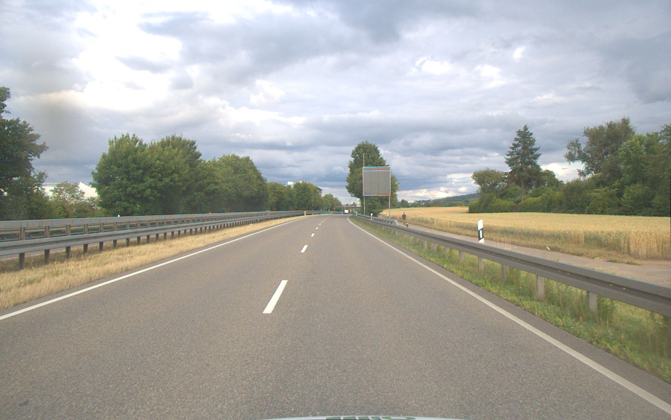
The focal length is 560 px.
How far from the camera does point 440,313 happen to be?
834 centimetres

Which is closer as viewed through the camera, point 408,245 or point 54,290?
point 54,290

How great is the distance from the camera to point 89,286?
10.6 meters

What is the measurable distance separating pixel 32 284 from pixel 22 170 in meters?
27.6

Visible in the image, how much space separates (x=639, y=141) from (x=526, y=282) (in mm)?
76002

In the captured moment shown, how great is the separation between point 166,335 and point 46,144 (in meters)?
33.8

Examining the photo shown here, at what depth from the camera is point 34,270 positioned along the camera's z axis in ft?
44.5

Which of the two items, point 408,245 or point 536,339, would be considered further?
point 408,245

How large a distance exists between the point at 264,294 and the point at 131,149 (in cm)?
5715

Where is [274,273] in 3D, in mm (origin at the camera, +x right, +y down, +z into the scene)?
(-1550, 1483, 13233)

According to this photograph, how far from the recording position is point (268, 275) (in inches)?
504

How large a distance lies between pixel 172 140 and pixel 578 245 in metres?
59.5

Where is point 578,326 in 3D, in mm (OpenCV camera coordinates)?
(3128, 1494, 7415)

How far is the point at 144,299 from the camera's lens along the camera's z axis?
9287mm

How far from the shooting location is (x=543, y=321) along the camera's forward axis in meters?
7.69

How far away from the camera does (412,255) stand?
18485 millimetres

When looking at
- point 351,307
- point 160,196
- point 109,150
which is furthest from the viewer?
point 160,196

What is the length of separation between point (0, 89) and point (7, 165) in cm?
552

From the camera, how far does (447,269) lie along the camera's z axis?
14.4 m

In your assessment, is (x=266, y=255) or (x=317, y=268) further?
(x=266, y=255)

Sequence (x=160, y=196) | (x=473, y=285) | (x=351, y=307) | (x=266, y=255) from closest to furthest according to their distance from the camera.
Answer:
(x=351, y=307) < (x=473, y=285) < (x=266, y=255) < (x=160, y=196)

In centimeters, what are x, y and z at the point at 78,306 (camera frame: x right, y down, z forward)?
(-400, 144, 861)

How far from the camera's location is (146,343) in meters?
6.24
